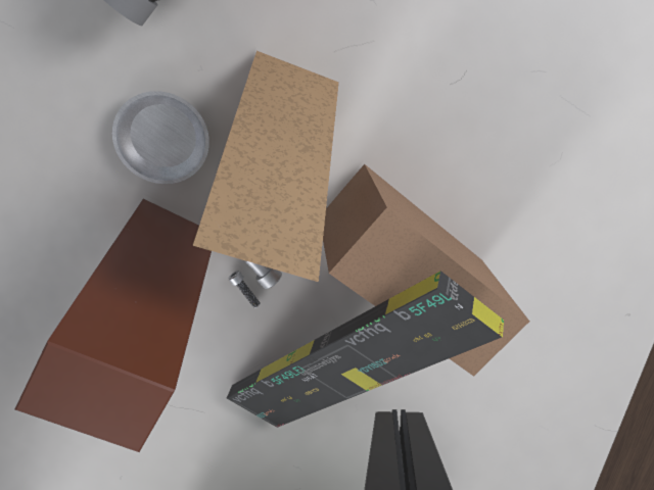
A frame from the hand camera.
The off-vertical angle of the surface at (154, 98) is 45°.
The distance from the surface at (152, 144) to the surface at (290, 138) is 10.5cm.
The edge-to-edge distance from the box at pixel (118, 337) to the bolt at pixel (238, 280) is 2.0cm.
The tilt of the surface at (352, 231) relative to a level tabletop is 90°.
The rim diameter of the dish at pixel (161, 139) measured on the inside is 5.1cm.
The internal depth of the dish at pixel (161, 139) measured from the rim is 0.7cm.
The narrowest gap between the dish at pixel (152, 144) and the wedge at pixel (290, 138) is 0.9cm.
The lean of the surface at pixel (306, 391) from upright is 59°.
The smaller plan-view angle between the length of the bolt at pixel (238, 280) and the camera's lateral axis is 59°.
